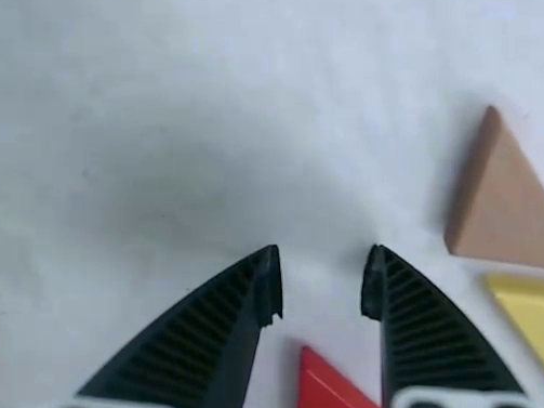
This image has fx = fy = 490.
- depth of point (174, 126)
Report lengths in meters.
- 0.109 m
- Distance, the tan triangle near (505, 198) to point (131, 378)? Report lengths in meters.
- 0.081 m
- what depth is the tan triangle near (505, 198) at
Report lengths in meters.
- 0.100 m
- What's the 3D distance point (371, 66) to point (211, 189)? Report lengths in meters.
- 0.046 m
- Quick check: how far is point (10, 102) from point (231, 193)? Report lengths in meters.
- 0.052 m
